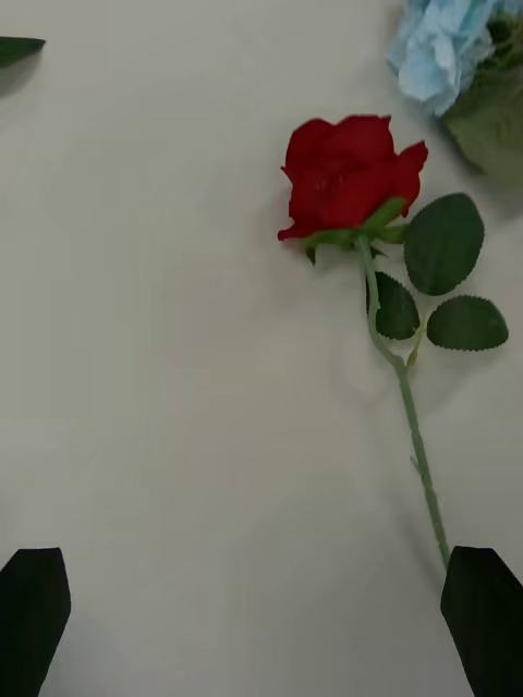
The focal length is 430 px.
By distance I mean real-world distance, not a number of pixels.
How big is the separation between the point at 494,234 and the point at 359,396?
15.8cm

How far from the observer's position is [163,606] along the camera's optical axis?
0.238m

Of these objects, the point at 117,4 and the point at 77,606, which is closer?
the point at 77,606

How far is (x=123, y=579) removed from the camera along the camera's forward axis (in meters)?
0.238

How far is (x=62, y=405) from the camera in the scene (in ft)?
0.822

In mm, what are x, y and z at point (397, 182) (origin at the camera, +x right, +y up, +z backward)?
(76, 92, -234)

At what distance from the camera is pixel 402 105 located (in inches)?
12.41

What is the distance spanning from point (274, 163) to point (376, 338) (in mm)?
139

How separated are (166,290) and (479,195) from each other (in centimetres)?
23.6

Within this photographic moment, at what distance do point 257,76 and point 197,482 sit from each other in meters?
0.283

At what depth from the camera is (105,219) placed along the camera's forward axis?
273mm

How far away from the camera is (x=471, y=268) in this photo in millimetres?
252

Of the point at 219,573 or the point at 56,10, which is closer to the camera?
the point at 219,573

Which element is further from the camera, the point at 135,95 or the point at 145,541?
the point at 135,95

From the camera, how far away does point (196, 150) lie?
0.949 feet

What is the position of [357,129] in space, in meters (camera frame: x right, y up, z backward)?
(0.054, 0.120, -0.231)

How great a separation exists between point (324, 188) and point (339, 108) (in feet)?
0.378

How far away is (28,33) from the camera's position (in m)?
0.290

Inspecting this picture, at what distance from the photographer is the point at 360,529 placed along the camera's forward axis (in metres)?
0.258

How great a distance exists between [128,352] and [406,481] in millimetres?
191

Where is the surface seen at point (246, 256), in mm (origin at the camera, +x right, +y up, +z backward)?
(-8, 61, -280)
